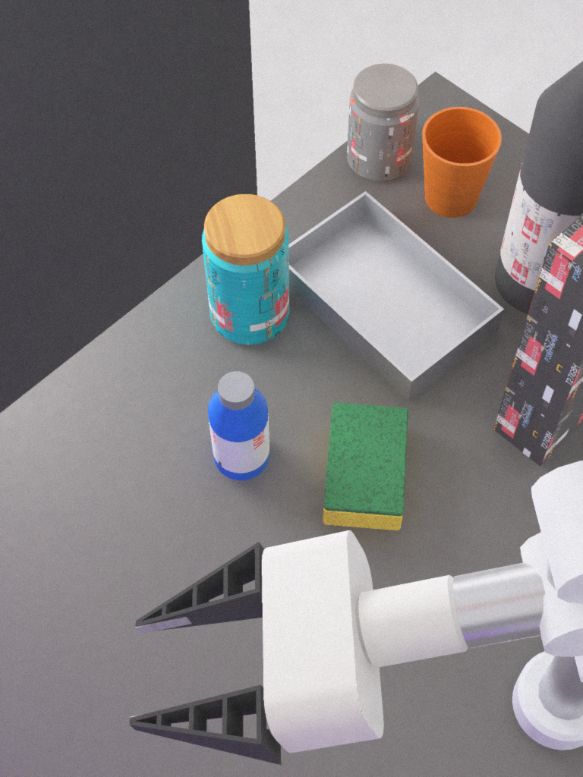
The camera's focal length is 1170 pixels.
3D distance between the tray at (389, 294) and the bottle at (239, 427) (cm) = 26.0
larger camera distance the bottle at (239, 427) or the cup at (461, 146) = cup
the point at (367, 624) distance from lens (cm) = 69.4
